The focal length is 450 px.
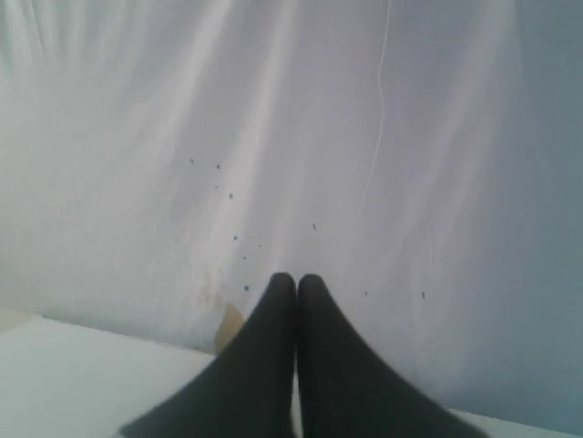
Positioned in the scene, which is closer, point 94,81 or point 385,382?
point 385,382

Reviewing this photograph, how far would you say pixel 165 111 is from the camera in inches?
32.12

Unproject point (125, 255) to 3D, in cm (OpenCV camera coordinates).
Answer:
(-38.1, 13.1, 104.2)

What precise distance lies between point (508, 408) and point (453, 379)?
8.7 cm

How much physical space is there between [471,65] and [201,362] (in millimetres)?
769

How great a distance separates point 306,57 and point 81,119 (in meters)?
0.51

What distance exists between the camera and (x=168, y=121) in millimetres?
821

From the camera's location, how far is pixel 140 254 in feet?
3.33

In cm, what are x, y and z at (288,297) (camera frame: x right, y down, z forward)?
(0.0, 2.2, 10.2)

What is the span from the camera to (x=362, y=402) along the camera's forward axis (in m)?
0.06

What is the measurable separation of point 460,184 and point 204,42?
1.468ft

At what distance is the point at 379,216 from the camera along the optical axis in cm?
70.1

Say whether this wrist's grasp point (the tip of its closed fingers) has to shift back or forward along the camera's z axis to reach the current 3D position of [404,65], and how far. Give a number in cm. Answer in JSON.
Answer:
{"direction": "forward", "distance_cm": 49.1}

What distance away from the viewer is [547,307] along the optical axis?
635mm

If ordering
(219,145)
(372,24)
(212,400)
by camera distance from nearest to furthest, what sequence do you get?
(212,400), (372,24), (219,145)

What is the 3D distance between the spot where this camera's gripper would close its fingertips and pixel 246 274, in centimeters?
77.6

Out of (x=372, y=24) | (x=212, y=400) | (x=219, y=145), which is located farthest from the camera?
(x=219, y=145)

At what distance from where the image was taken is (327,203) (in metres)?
0.73

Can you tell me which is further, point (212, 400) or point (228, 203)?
point (228, 203)

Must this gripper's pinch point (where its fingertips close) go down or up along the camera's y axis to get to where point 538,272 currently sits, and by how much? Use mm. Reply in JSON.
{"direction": "down", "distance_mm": 67}

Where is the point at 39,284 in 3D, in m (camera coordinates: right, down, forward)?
(-0.677, 0.230, 1.224)

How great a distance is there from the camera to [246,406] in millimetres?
62

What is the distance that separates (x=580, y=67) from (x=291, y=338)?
0.58m

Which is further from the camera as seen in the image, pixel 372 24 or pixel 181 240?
pixel 181 240

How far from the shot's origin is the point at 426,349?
730 mm

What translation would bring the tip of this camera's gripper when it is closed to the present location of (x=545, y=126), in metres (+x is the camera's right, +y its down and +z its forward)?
(0.315, -0.124, 0.443)

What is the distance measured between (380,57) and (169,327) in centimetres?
75.2
